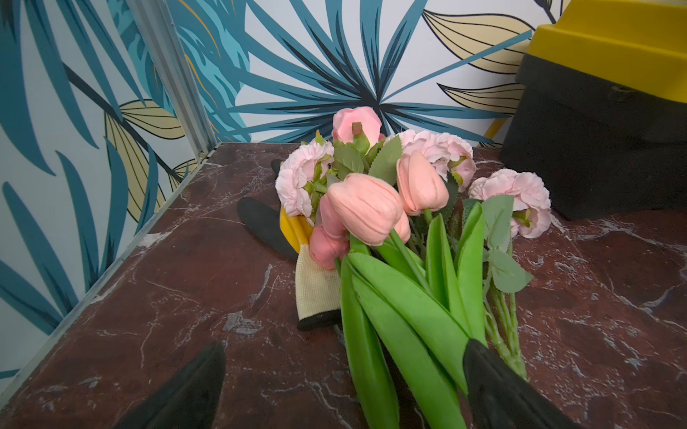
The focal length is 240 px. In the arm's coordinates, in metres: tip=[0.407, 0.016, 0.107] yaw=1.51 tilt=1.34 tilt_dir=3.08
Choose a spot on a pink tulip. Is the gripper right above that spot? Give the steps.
Pink tulip: pixel (423, 191)
Going straight down, the gripper lands at: (340, 414)
Gap right in the picture ≈ 0.057 m
Gap up in the picture ≈ 0.100 m
Picture right, in the arm's axes = (cos(yaw), sin(yaw)) = (cos(1.51), sin(1.51)) = (0.061, 0.998)
Picture up, in the arm's axes = (-sin(yaw), cos(yaw)) = (-0.998, 0.061)
Move = gap right × picture right + gap up × picture up = 0.057 × (0.061, 0.998) + 0.100 × (-0.998, 0.061) = (-0.096, 0.063) m
Target = tip + move = (0.407, 0.016) + (-0.096, 0.063) = (0.311, 0.079) m
Distance to move = √((-0.096)² + 0.063²) = 0.115 m
Lined up (within 0.02 m)? 0.115 ≥ 0.02, so no
